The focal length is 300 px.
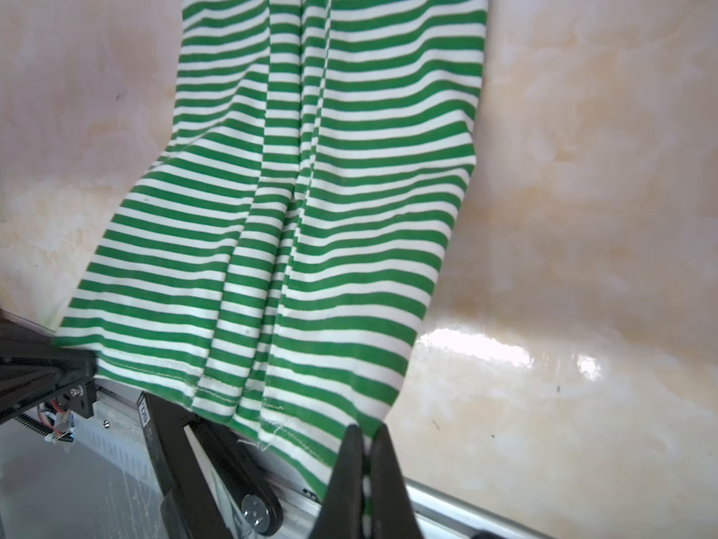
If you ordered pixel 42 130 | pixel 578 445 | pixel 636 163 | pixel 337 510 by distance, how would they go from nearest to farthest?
pixel 337 510, pixel 636 163, pixel 578 445, pixel 42 130

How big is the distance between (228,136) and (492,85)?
15.1 cm

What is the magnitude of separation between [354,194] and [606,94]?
0.376 feet

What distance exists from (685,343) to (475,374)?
0.088m

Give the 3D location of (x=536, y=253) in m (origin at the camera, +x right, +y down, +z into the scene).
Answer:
(0.085, -0.007, 0.143)

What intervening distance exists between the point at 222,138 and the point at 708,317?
0.836 feet

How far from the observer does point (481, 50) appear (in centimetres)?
13.6

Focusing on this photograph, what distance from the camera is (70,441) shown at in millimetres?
405

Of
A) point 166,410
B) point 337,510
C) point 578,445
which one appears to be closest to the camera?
point 337,510

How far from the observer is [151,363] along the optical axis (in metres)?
0.157

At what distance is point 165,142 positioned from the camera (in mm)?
239

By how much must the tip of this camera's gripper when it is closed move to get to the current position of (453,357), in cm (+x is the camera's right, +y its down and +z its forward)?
(5.3, -0.4, 7.4)

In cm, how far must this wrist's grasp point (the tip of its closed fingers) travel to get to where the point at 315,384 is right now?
3.5

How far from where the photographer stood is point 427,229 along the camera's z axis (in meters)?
0.133

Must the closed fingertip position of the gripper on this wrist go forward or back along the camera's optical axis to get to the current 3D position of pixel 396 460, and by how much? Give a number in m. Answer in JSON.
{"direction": "back", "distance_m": 0.018}

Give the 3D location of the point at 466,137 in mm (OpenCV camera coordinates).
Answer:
(51, -58, 141)

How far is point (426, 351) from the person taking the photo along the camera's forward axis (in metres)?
0.175

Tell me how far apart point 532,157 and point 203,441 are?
0.303 m

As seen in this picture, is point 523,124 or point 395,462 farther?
point 523,124

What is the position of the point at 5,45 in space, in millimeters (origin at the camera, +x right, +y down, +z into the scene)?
(-369, -220, 321)

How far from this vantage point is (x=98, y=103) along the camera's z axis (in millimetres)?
269

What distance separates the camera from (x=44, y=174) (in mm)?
329

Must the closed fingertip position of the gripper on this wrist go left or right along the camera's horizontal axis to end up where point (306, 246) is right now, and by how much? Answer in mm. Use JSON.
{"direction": "left", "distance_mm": 27}

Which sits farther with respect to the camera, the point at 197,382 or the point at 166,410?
the point at 166,410

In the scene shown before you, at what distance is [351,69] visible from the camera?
15.6 cm

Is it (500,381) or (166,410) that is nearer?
(500,381)

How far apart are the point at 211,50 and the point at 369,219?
158 millimetres
